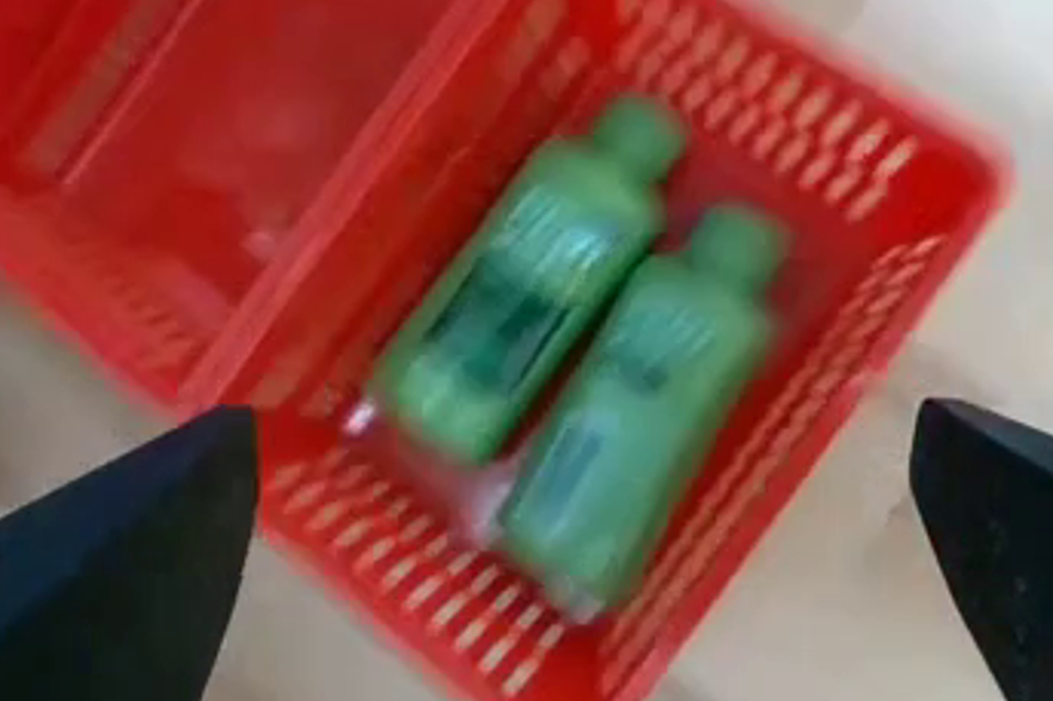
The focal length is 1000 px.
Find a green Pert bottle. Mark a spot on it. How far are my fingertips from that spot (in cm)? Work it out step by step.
Where the fingertips would meet: at (611, 463), depth ≈ 10.9 cm
Green Pert bottle: at (619, 448), depth ≈ 23.1 cm
Ahead = object depth - fingertip depth = 23.1 - 10.9 = 12.2 cm
Right of the fingertips ≈ 1.4 cm
Down from the fingertips ≈ 1.7 cm
Distance = sqrt(ahead^2 + right^2 + down^2) = sqrt(12.2^2 + 1.4^2 + 1.7^2) = 12.4 cm
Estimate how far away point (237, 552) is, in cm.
9.9
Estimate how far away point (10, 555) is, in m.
0.071
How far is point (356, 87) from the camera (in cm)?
28.5
